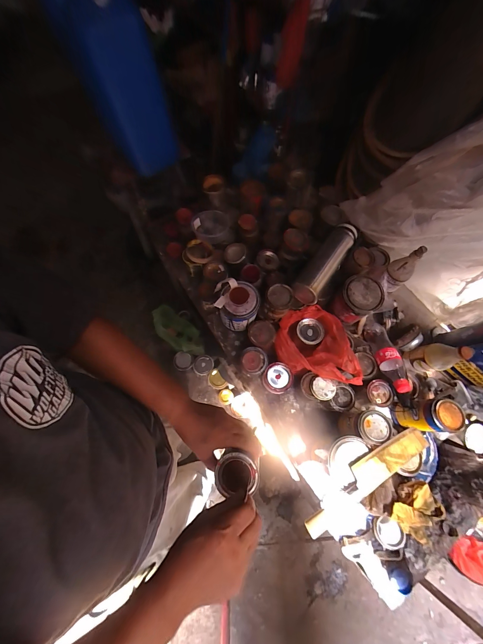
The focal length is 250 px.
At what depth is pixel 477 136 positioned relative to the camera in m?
0.65

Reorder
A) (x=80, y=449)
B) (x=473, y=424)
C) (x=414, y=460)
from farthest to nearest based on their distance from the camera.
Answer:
(x=473, y=424) > (x=414, y=460) > (x=80, y=449)

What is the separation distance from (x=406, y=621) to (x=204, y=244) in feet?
5.77

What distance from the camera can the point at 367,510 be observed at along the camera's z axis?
22.65 inches

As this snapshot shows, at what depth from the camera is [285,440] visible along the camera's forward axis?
0.63 m

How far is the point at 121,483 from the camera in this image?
12.28 inches

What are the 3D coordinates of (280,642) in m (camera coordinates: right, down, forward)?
(0.158, 1.295, 1.013)

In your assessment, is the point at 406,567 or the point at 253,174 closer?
the point at 406,567

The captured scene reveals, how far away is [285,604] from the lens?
1061 mm

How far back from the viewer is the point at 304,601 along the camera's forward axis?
106.3 cm

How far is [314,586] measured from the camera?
3.672 feet

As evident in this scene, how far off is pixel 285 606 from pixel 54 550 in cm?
133.4

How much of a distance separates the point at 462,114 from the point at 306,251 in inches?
23.74

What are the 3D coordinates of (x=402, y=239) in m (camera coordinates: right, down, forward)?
(0.458, -0.234, 0.712)

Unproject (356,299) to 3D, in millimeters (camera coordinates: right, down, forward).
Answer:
(295, -58, 644)

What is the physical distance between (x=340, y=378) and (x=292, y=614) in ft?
3.88

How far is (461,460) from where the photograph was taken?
0.56m

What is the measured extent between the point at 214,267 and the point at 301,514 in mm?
1226

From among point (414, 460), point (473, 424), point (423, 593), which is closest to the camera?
point (414, 460)

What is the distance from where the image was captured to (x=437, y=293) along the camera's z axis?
822 mm

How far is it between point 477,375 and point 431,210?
0.44 meters

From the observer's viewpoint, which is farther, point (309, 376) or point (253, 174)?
point (253, 174)

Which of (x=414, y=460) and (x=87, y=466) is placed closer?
(x=87, y=466)
